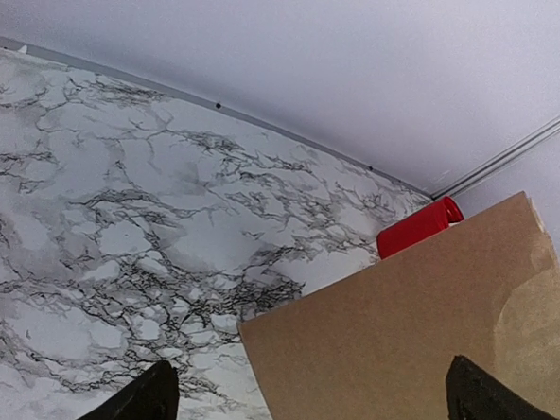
### Looking at the image, is the bag located at 352,359 situated on the gripper's left or right?
[A] right
[B] left
A

### how much further does the gripper need to advance to be level with the bag located at 352,359
[A] 221 mm
[B] 108 mm
B

